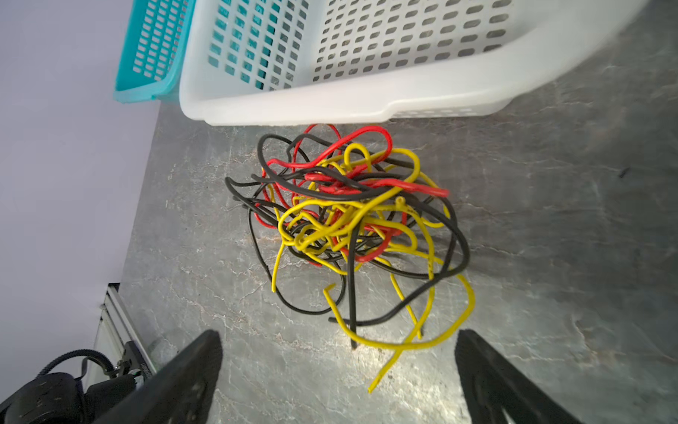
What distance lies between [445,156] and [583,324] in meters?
0.111

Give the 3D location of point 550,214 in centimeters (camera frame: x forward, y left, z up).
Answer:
(13.9, -11.7, -0.1)

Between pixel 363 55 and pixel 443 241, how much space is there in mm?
164

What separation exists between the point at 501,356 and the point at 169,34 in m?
0.551

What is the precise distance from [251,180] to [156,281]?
30.0 cm

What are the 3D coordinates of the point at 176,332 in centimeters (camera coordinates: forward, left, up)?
(38.2, 24.3, -16.9)

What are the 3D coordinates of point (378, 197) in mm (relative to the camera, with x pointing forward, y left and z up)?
(114, -18, 7)

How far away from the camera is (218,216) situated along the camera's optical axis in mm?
349

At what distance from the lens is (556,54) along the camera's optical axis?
6.0cm

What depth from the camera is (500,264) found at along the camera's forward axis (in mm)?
151

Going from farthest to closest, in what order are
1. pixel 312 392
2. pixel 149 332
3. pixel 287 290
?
pixel 149 332 → pixel 287 290 → pixel 312 392

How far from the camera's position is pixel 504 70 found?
0.217ft

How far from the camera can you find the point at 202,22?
0.202 metres

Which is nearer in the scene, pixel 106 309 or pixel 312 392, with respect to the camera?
pixel 312 392

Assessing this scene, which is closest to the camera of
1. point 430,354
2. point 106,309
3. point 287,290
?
point 430,354

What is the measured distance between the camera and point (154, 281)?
45.7 centimetres

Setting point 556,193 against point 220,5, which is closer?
point 556,193

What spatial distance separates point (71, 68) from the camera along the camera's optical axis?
18.98 inches

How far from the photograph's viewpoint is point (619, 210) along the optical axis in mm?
124

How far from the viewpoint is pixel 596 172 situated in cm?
13.0

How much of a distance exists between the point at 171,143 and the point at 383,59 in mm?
467

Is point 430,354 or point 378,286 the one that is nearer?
point 430,354

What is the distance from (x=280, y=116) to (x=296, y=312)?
0.179 meters
